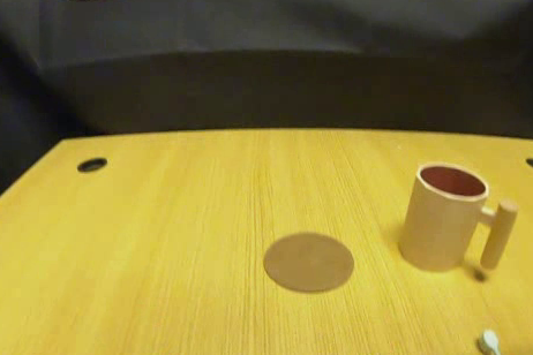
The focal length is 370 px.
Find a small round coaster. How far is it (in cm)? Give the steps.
Location: (307, 258)
Opposite edges: (264, 262), (353, 262)
Size in the image = 353 - 264 = 89 px
True size: about 8.9 cm
Distance = focal length * true size / size in the image = 370 * 8.9 / 89 = 37.0 cm
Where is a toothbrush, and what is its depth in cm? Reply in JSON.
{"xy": [487, 339], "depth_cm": 26.5}
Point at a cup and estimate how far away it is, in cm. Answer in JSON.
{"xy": [430, 241], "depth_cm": 33.8}
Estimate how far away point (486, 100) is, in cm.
62.6
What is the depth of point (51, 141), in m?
0.655
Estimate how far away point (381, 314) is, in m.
0.307
